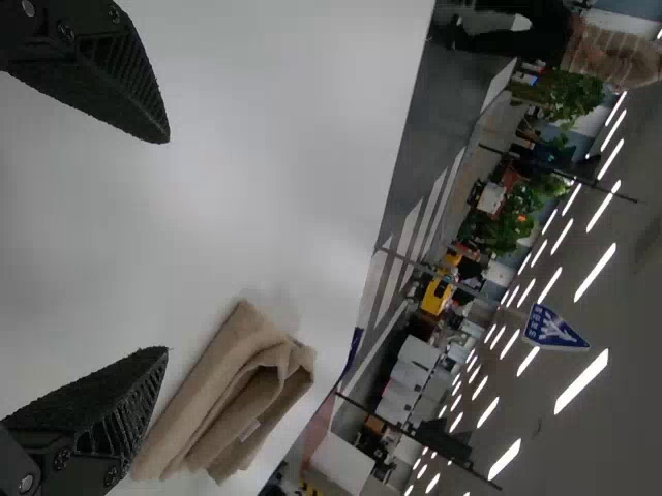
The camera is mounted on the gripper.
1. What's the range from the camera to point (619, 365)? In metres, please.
4.378 metres
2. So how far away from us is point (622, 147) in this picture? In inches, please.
286.4 inches
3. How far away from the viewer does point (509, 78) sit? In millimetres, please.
7227 millimetres
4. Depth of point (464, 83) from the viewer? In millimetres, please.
4521 millimetres
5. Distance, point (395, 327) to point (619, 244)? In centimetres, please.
407.3 centimetres
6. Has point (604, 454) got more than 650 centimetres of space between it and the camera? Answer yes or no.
no
